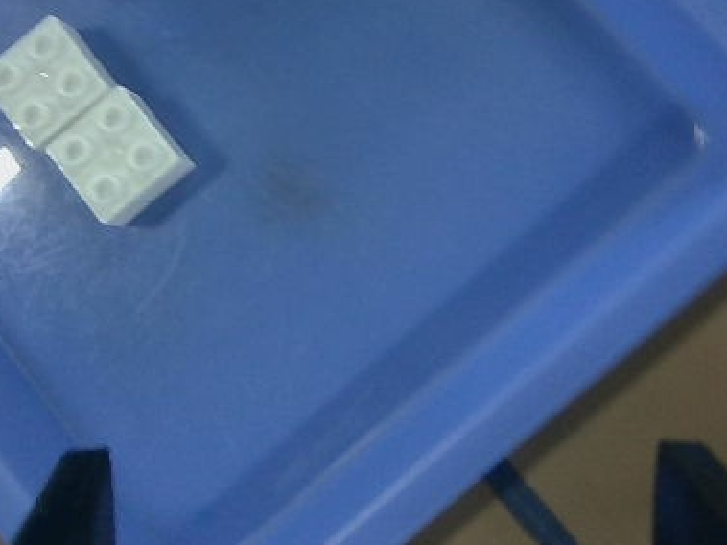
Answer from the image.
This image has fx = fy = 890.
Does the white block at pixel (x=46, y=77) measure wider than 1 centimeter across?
Yes
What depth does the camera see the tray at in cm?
28.5 centimeters
